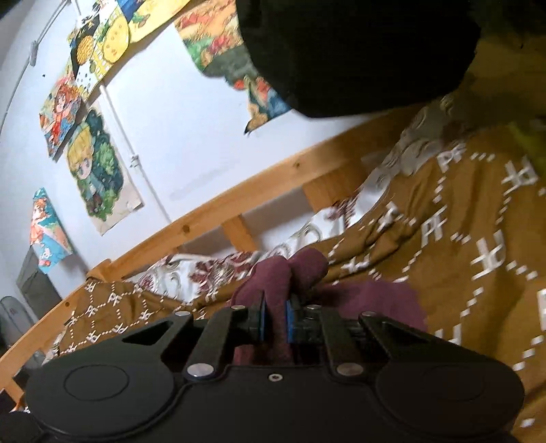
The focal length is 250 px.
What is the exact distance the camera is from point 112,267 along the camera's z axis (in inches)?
26.51

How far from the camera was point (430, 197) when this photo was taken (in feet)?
0.66

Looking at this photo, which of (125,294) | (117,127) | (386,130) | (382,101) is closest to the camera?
(382,101)

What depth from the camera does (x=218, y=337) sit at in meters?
0.07

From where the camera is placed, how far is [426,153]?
261mm

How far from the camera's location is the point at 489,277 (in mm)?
134

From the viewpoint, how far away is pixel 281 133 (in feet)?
1.64

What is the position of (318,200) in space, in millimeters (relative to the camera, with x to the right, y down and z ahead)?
(78, -64, 471)

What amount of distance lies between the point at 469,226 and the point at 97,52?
2.981 ft

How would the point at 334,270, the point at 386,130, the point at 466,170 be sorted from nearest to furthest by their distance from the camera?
the point at 466,170 < the point at 334,270 < the point at 386,130

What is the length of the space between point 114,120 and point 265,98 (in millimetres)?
439

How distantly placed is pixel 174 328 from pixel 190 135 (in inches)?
22.01

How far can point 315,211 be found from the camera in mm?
479

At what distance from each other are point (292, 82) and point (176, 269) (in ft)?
1.58

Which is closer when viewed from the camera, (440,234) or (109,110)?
(440,234)

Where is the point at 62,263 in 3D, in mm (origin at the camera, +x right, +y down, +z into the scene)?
(-986, 133, 860)

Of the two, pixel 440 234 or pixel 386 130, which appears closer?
pixel 440 234

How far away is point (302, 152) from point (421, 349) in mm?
426

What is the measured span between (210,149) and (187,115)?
0.342 ft

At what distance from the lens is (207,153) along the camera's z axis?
0.55 metres

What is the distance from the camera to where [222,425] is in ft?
0.12

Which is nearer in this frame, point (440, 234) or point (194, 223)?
point (440, 234)

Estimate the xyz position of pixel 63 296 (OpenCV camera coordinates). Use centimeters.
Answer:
(-112.9, 32.9, 97.0)
